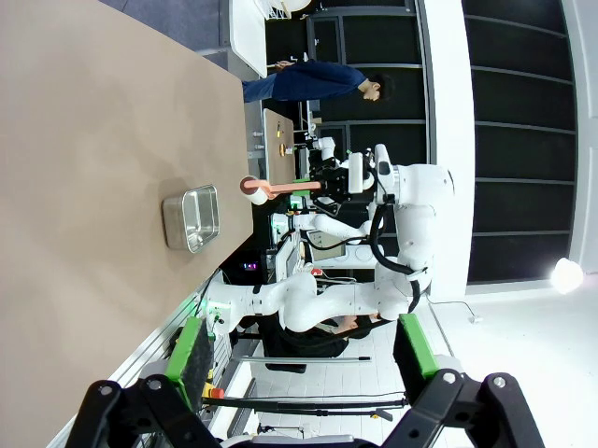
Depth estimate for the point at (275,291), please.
1.17 m
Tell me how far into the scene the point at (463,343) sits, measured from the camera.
3.29 m
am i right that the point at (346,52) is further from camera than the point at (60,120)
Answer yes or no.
yes
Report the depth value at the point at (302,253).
3.26 m
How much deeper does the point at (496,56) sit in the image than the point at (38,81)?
3.03 m
